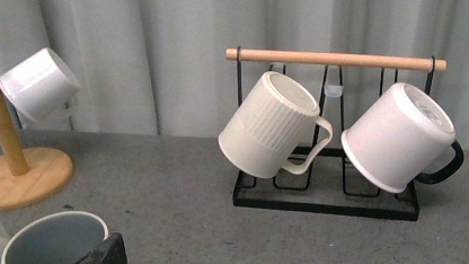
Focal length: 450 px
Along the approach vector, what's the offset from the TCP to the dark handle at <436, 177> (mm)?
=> 346
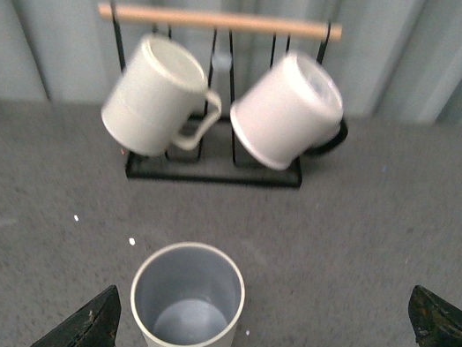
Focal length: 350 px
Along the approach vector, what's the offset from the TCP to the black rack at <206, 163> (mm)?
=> 364
